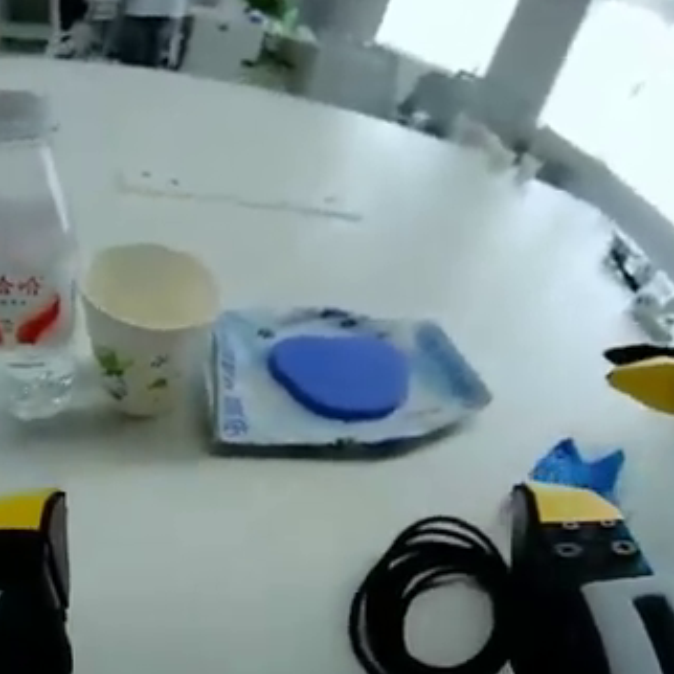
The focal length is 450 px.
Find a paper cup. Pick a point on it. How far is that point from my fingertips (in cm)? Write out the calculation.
Where the fingertips would meet: at (266, 477), depth ~ 12.4 cm
Paper cup: at (151, 296), depth ~ 24.3 cm
Forward = object depth - fingertip depth = 24.3 - 12.4 = 11.9 cm
Right of the fingertips ~ -6.7 cm
Down from the fingertips ~ -5.6 cm
Distance = sqrt(forward**2 + right**2 + down**2) = sqrt(11.9**2 + (-6.7)**2 + (-5.6)**2) = 14.8 cm
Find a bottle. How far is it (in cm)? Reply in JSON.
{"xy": [15, 237], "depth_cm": 15.0}
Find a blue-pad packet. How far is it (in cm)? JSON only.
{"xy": [258, 417], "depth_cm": 26.2}
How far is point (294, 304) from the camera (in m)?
0.369
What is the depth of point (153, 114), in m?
0.630
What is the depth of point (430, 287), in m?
0.466
